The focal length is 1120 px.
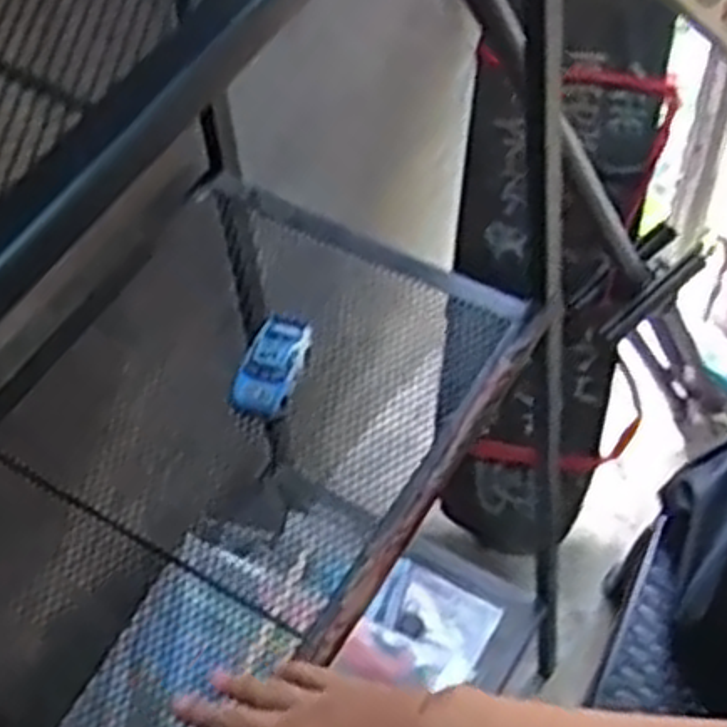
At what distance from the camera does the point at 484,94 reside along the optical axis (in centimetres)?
107.8

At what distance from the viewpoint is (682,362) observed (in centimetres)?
130.0

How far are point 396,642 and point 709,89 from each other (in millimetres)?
747

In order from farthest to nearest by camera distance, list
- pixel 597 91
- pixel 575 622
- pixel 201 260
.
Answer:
1. pixel 575 622
2. pixel 597 91
3. pixel 201 260

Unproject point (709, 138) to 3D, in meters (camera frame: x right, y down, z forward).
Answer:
(0.420, -0.273, 1.353)

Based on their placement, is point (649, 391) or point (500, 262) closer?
point (500, 262)

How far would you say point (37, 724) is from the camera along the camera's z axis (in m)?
0.959

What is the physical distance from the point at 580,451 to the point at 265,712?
0.772 m

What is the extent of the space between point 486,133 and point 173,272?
0.378m

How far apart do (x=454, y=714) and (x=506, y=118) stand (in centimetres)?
72.3

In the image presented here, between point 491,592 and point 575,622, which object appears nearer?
point 491,592

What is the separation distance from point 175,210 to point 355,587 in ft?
1.167

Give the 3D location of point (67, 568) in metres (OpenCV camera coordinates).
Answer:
(-0.254, 0.177, 0.965)

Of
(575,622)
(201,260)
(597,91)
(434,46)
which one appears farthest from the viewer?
(575,622)

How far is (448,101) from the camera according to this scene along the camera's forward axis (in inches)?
42.22

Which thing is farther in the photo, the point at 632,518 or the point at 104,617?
the point at 632,518

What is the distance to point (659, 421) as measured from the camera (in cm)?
140.7

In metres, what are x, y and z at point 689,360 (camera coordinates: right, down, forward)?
(0.372, -0.003, 1.273)

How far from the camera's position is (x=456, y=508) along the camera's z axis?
4.301 feet

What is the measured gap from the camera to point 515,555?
130.6 cm

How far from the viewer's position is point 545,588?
109.6 cm

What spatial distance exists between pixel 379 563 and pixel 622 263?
541mm

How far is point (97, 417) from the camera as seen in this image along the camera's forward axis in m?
0.902
